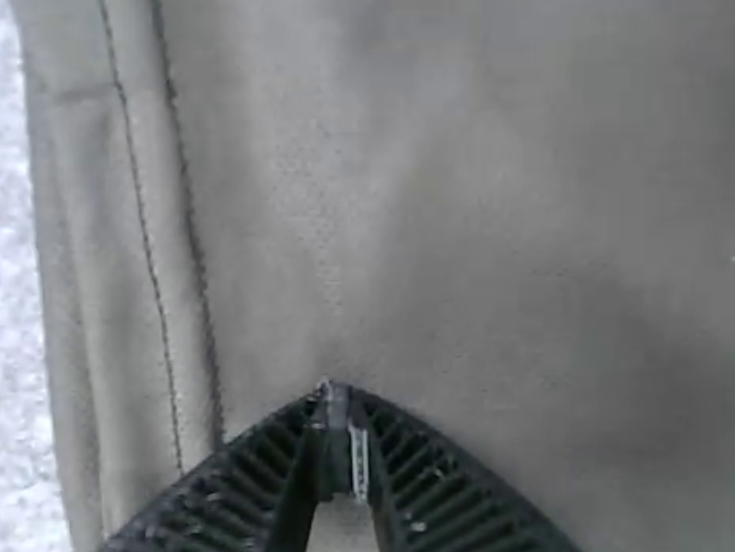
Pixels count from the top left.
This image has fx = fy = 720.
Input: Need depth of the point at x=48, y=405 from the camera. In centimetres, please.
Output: Approximately 12.3 cm.
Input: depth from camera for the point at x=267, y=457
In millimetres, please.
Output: Approximately 125 mm.
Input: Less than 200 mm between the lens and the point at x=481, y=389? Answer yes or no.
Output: Yes.
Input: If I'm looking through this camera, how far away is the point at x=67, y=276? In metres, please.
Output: Approximately 0.127 m.
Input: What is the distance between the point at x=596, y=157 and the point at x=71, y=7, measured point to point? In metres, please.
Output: Approximately 0.094 m.
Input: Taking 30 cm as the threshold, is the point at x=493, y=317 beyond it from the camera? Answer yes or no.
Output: No.
